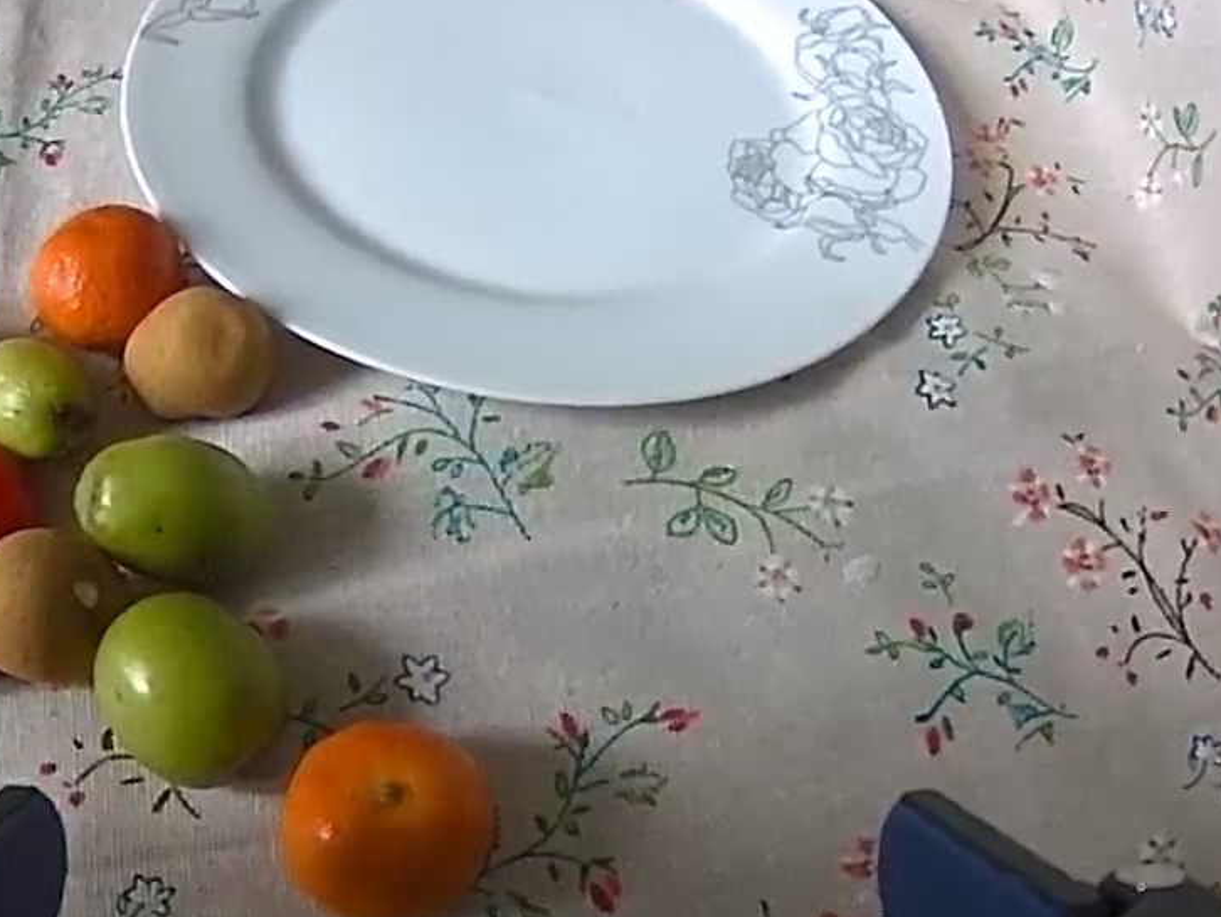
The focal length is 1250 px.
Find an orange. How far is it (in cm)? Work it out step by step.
Pixel: (389, 813)
Edge pixels: (281, 825), (493, 825)
Span in pixels = 493 - 281 = 212 px
Physical span ≈ 3.2 cm
Depth = focal length · physical span / span in pixels = 1250 · 3.2 / 212 = 18.9 cm
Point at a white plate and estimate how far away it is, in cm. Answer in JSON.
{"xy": [520, 130], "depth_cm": 29.6}
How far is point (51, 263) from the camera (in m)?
0.245
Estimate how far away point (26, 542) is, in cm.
20.4
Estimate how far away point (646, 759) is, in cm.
21.3
